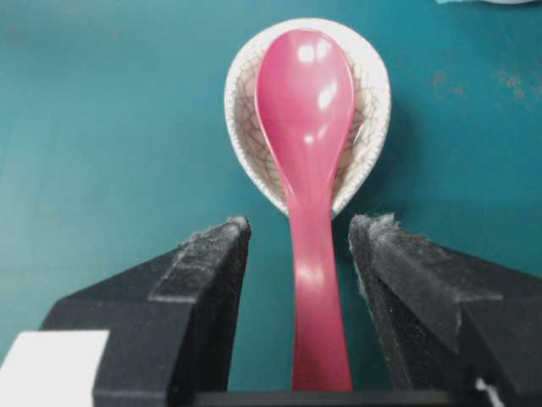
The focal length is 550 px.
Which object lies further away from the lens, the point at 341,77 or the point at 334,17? point at 334,17
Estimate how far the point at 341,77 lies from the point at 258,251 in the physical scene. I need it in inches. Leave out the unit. 2.9
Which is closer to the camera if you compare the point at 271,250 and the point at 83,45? point at 271,250
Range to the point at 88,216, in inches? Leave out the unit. 8.7
